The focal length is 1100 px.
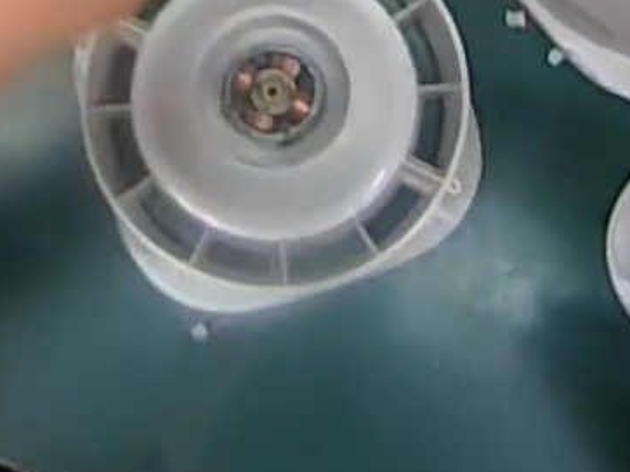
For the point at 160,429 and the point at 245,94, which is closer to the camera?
the point at 245,94

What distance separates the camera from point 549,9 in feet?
1.341

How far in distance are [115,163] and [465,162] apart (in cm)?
13.0

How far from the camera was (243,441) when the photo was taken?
41.7 centimetres

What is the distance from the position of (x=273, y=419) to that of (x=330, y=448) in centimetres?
2.4

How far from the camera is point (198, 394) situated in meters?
0.414

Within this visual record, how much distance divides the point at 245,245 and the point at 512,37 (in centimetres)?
12.7

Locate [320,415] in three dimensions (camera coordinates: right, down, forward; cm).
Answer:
(0.2, 6.6, 42.0)

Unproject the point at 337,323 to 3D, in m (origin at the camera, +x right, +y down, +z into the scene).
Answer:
(0.008, 0.032, 0.420)

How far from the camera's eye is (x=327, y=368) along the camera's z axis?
420 mm

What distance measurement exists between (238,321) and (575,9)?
171mm

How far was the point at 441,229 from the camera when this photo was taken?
415 millimetres

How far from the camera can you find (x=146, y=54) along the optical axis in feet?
1.185

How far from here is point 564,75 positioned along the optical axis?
16.28 inches

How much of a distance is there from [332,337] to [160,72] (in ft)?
0.408

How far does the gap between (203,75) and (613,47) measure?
15.9cm

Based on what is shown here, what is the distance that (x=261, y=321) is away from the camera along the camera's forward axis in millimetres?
415

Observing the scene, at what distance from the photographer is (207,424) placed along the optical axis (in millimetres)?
415

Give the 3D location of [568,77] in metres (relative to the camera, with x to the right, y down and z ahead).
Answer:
(0.095, -0.060, 0.414)
